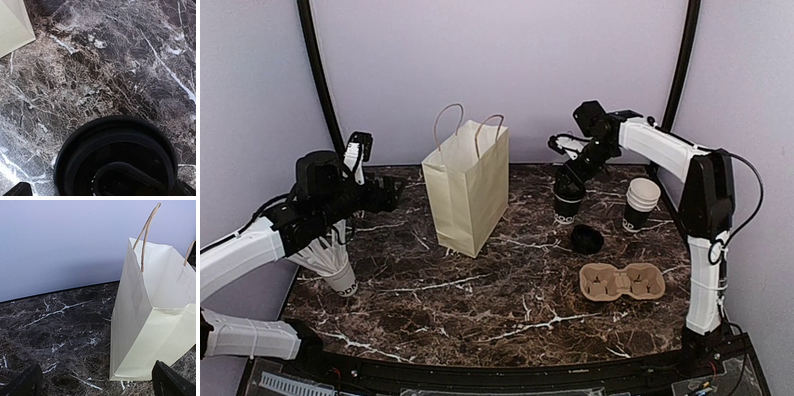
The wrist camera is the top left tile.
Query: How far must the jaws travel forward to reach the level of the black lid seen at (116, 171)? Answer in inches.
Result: 0.5 in forward.
